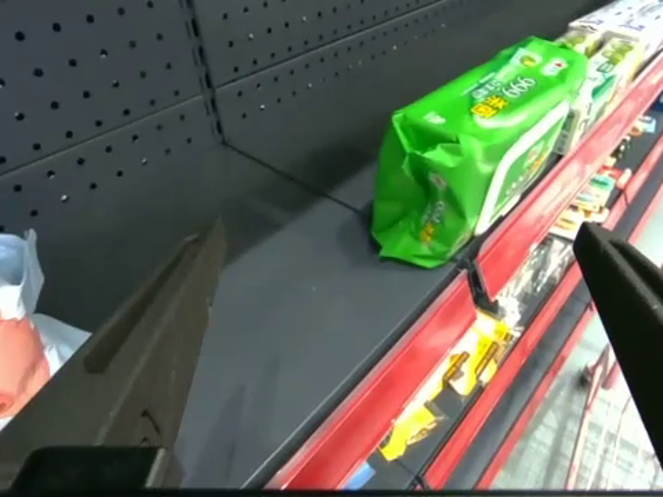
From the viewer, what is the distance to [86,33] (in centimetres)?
37.7

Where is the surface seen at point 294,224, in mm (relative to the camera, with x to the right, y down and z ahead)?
(-30, -20, 385)

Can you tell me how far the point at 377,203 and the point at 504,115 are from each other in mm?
105

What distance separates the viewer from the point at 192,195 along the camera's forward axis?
16.82 inches

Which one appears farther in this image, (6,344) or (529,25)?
(529,25)

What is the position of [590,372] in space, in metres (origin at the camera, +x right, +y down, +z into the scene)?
(0.690, 0.330, 1.149)

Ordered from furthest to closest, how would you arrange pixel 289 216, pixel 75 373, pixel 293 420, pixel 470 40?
pixel 470 40
pixel 289 216
pixel 293 420
pixel 75 373

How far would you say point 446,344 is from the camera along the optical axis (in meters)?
0.321

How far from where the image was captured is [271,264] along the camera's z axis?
35.2 cm

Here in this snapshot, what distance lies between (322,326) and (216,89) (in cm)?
29.8

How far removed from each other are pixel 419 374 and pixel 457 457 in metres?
0.454

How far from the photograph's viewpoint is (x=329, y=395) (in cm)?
26.7

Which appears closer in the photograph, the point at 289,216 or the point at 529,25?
the point at 289,216

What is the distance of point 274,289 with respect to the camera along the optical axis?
33.2 cm

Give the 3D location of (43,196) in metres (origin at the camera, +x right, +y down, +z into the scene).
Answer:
(-0.239, -0.043, 0.401)

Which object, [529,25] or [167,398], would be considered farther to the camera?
[529,25]

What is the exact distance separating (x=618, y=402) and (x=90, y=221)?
126.3cm

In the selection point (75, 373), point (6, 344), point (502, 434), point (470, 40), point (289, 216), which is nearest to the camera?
point (75, 373)

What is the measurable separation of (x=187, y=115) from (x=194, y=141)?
27mm

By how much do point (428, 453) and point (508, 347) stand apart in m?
0.215

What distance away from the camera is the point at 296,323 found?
0.308m

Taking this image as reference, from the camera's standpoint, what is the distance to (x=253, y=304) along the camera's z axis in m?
0.324

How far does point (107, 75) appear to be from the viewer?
0.400m
